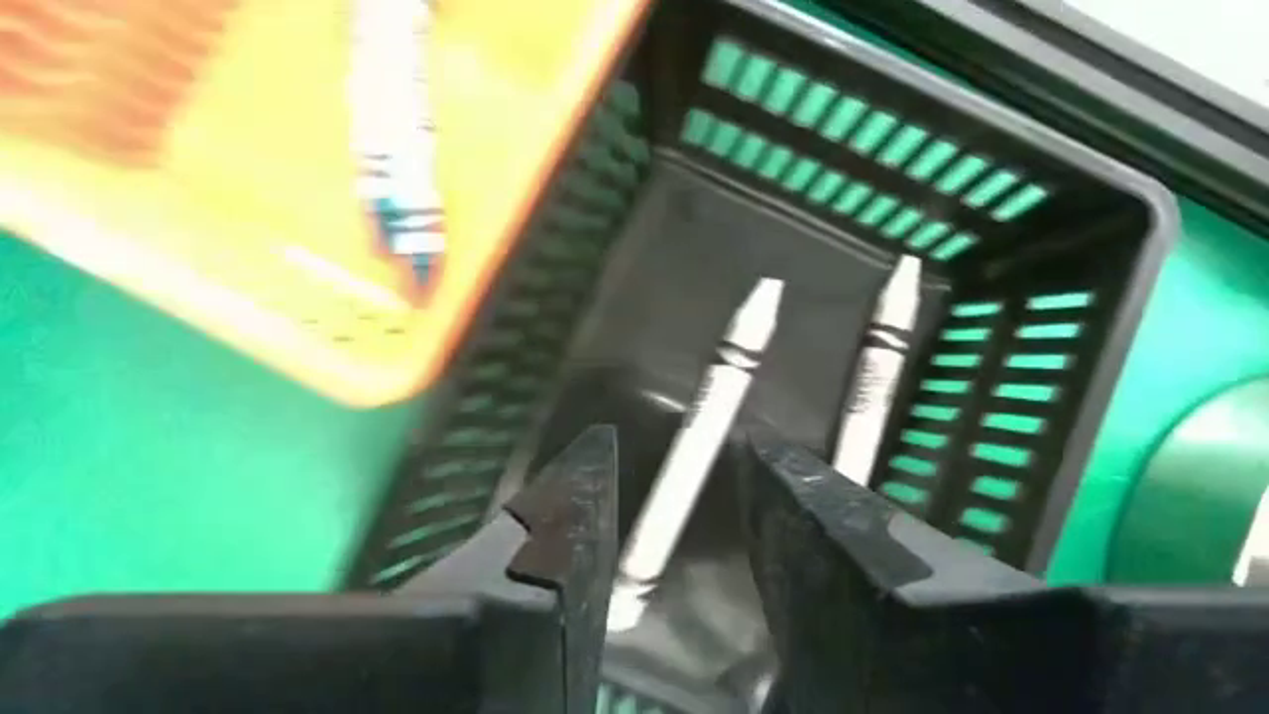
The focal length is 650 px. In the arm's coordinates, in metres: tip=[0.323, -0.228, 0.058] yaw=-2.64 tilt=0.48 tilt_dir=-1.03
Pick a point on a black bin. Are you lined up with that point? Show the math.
Black bin: pixel (1032, 260)
Where the gripper would land: (677, 449)
Offset right in the image ≈ 0.080 m
Offset up in the image ≈ 0.043 m
Image right, in the arm's axes = (cos(yaw), sin(yaw)) = (cos(-2.64), sin(-2.64)) = (-0.877, -0.481)
Image up, in the arm's axes = (-sin(yaw), cos(yaw)) = (0.481, -0.877)
Move = offset right × image right + offset up × image up = 0.080 × (-0.877, -0.481) + 0.043 × (0.481, -0.877) = (-0.049, -0.076) m
Goal = tip + move = (0.323, -0.228) + (-0.049, -0.076) = (0.274, -0.304) m
Length of the move = √((-0.049)² + (-0.076)²) = 0.090 m
Lined up (within 0.02 m)? 0.090 ≥ 0.02, so no
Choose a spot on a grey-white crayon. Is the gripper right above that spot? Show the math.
Grey-white crayon: pixel (698, 447)
Where the gripper would land: (677, 449)
Offset right in the image ≈ 0.005 m
Offset up in the image ≈ 0.001 m
Image right, in the arm's axes = (cos(yaw), sin(yaw)) = (cos(-2.64), sin(-2.64)) = (-0.877, -0.481)
Image up, in the arm's axes = (-sin(yaw), cos(yaw)) = (0.481, -0.877)
Move = offset right × image right + offset up × image up = 0.005 × (-0.877, -0.481) + 0.001 × (0.481, -0.877) = (-0.004, -0.003) m
Goal = tip + move = (0.323, -0.228) + (-0.004, -0.003) = (0.319, -0.231) m
Length of the move = √((-0.004)² + (-0.003)²) = 0.005 m
Lined up (within 0.02 m)? 0.005 < 0.02, so yes
